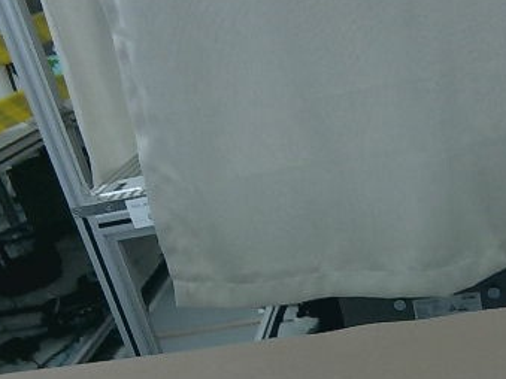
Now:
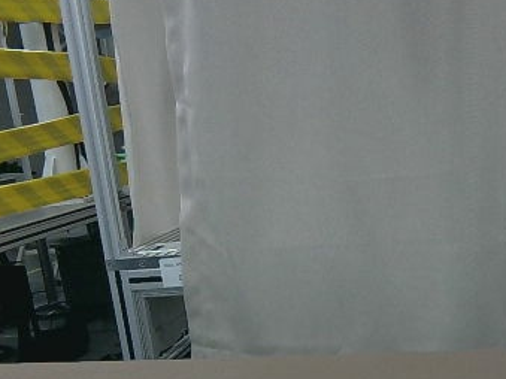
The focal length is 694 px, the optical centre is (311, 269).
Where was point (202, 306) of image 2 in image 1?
[176, 243]
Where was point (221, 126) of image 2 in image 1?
[165, 56]
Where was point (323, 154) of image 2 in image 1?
[276, 75]
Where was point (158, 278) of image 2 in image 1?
[128, 220]
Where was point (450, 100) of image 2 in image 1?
[401, 3]
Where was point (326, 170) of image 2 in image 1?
[281, 91]
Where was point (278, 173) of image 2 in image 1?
[232, 100]
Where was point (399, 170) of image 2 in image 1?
[356, 83]
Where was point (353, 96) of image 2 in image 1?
[299, 9]
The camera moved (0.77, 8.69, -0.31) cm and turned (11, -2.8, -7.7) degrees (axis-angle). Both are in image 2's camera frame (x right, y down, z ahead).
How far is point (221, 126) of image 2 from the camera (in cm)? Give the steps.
Match in image 1: (165, 56)
Lens distortion: small
Corrected for the turn = (165, 56) rotated by (-11, 2.8, 7.7) degrees = (225, 182)
Disparity in y = 182 - 126 = 56 px
Pixels from centre = 182 - 269 = -87 px
Depth = (focal length · move down - pixels from centre · move ahead) / disparity = (694 · 8.69 - (-87) · (-0.31)) / 56 = (6030.86 - 26.97) / 56 = 6003.89 / 56 = 107.2 cm
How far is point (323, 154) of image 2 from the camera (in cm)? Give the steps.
Match in image 1: (276, 75)
Lens distortion: small
Corrected for the turn = (276, 75) rotated by (-11, 2.8, 7.7) degrees = (327, 212)
Disparity in y = 212 - 154 = 58 px
Pixels from centre = 212 - 269 = -57 px
Depth = (focal length · move down - pixels from centre · move ahead) / disparity = (694 · 8.69 - (-57) · (-0.31)) / 58 = (6030.86 - 17.67) / 58 = 6013.19 / 58 = 103.7 cm
